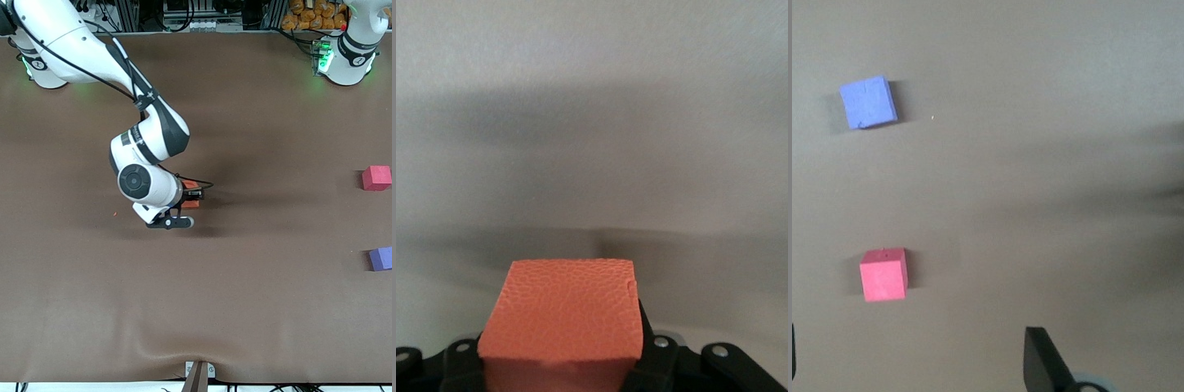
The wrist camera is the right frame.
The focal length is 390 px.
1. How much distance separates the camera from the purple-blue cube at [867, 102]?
20.5 inches from the camera.
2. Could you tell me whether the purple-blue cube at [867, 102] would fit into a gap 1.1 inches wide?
no
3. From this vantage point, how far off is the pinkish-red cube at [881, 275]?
The pinkish-red cube at [881, 275] sits about 22.3 inches away.
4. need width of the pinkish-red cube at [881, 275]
roughly 2.7 inches
